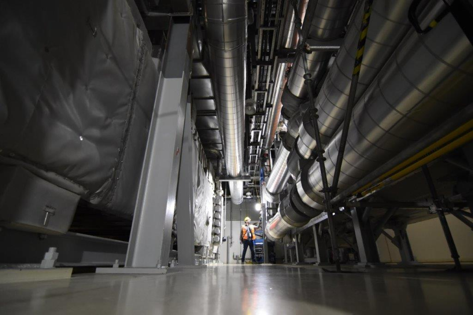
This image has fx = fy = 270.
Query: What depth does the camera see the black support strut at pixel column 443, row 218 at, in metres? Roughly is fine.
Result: Seen from the camera, the black support strut at pixel column 443, row 218 lies at a depth of 2.8 m.
